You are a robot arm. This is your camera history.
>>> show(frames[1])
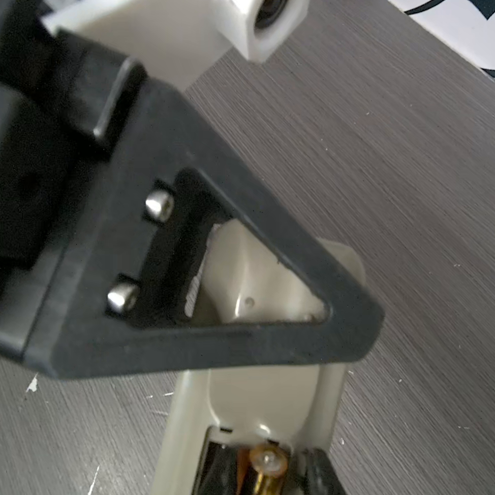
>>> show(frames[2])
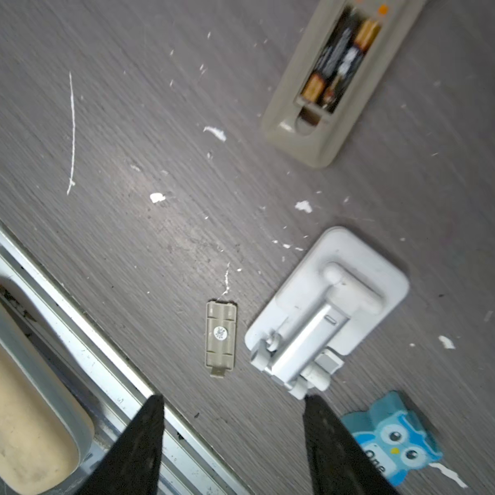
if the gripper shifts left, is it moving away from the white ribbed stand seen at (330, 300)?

Yep.

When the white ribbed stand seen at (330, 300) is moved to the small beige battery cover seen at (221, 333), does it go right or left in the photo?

Left.

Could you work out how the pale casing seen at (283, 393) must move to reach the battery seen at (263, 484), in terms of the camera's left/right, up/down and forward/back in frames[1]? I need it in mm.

Left 5mm, down 20mm, back 5mm.

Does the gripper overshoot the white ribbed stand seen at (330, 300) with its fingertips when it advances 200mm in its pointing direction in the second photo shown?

Yep.

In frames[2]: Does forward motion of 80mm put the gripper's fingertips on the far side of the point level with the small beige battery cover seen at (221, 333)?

Nope.

